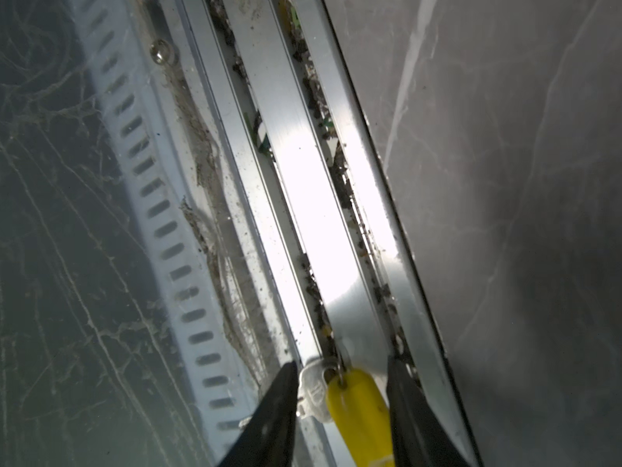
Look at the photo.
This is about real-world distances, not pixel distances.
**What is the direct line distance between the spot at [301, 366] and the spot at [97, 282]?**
about 5.1 inches

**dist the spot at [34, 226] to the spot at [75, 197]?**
about 1.7 inches

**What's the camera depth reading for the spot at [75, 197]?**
about 6.5 inches

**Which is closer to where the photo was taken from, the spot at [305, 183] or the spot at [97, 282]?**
the spot at [305, 183]

